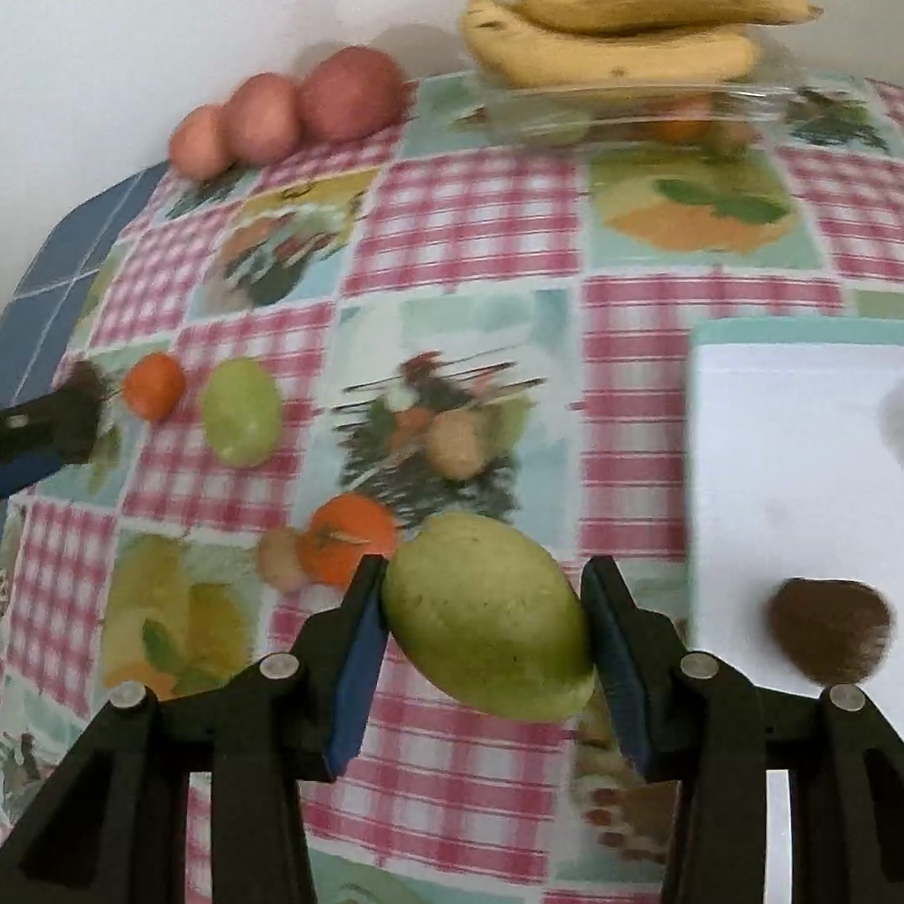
> Scanning the image left to right, which of the small orange fruit located at (154, 384) or the green fruit located at (482, 608) would the arm reach last?
a) the green fruit b) the small orange fruit
a
> Suppose someone stood far beyond both objects, looking straight back toward the camera. Which would be farther from them, the green fruit located at (482, 608) or the small orange fruit located at (154, 384)?
a) the green fruit b) the small orange fruit
a
> In a left-to-right scan of the image, is the small orange fruit located at (154, 384) met after or before the midpoint?
a) after b) before
b
> If a depth image from this camera shows near things brighter, would the small tan-brown round fruit located at (454, 444) appear darker than the green fruit located at (482, 608)?
a) no b) yes
b
